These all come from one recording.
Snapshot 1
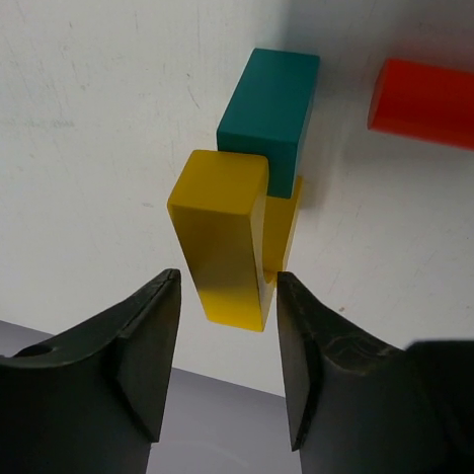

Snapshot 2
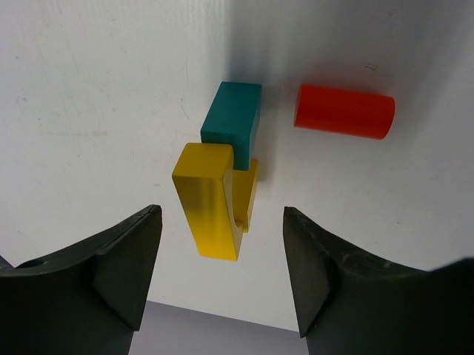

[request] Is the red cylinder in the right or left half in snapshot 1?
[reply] Right.
